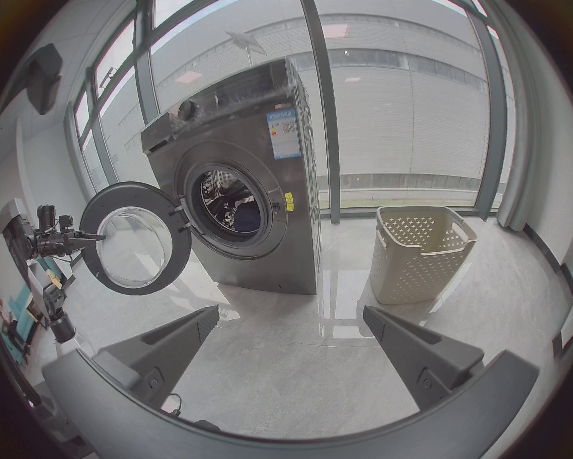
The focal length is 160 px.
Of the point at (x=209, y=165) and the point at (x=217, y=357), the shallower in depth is the point at (x=209, y=165).
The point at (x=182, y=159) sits 42.2 centimetres from the camera.
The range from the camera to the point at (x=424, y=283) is 45.4 centimetres.
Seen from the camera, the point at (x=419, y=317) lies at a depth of 47.1 centimetres.
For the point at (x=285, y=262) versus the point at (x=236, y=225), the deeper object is the point at (x=236, y=225).
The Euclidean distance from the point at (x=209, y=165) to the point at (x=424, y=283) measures 85.6 centimetres.
